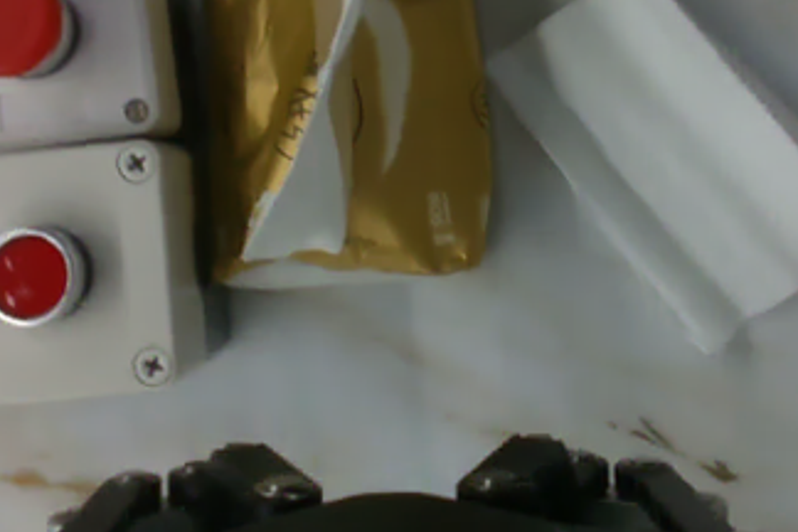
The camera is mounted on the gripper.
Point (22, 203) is 8.1 centimetres above the work surface.
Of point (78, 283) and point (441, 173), point (78, 283) is higher.
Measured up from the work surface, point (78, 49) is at 6.8 centimetres.
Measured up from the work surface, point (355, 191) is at 6.1 centimetres.
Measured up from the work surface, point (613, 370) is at 0.0 centimetres.
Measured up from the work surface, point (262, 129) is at 4.2 centimetres.
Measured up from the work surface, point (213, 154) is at 3.0 centimetres.
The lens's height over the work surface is 40.7 centimetres.
